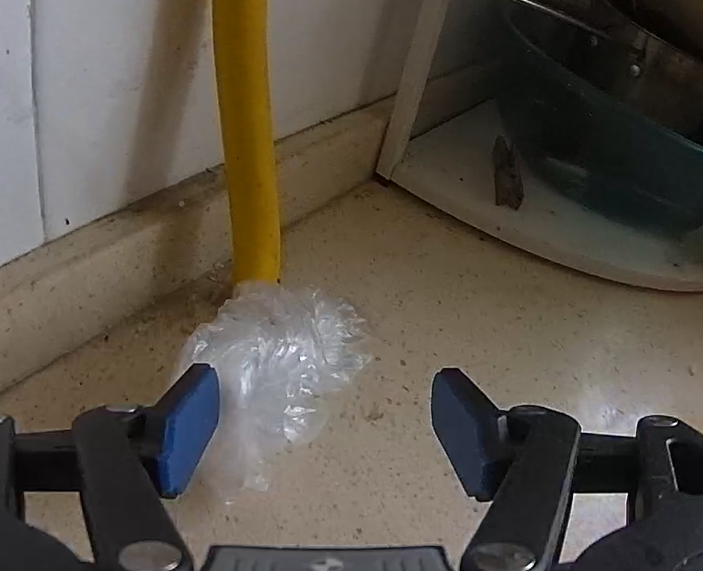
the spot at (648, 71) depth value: 308 millimetres
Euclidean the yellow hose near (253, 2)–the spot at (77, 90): 60 millimetres
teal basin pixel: (604, 156)
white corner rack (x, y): (564, 237)
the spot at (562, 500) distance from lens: 76 millimetres
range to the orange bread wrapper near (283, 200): Orange bread wrapper not visible
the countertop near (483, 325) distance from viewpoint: 274 millimetres
